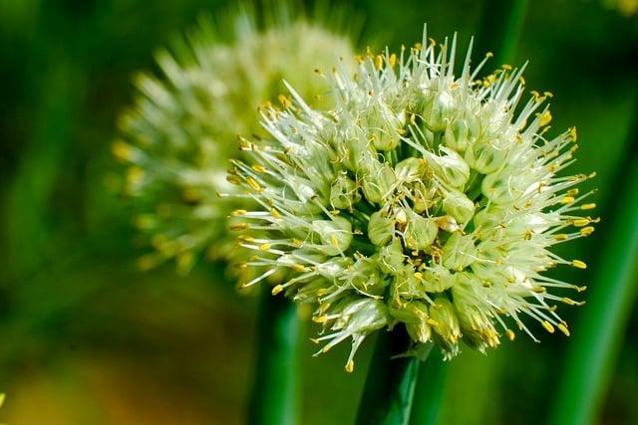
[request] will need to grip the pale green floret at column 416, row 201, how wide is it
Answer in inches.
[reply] 2.0
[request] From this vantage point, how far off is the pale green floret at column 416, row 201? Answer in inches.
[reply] 7.3
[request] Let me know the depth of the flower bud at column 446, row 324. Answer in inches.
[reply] 7.1
